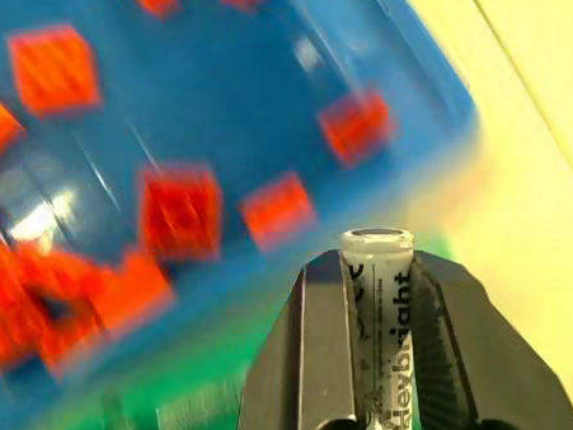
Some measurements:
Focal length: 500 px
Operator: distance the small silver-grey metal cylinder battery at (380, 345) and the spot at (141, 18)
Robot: Approximately 20.5 cm
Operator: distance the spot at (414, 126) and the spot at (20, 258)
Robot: Approximately 17.9 cm
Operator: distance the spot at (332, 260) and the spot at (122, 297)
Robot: Approximately 14.0 cm
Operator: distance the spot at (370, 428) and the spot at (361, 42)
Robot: Approximately 17.4 cm
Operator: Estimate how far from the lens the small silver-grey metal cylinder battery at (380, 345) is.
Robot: Approximately 9.8 cm
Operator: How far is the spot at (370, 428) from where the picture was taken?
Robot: Approximately 10.0 cm
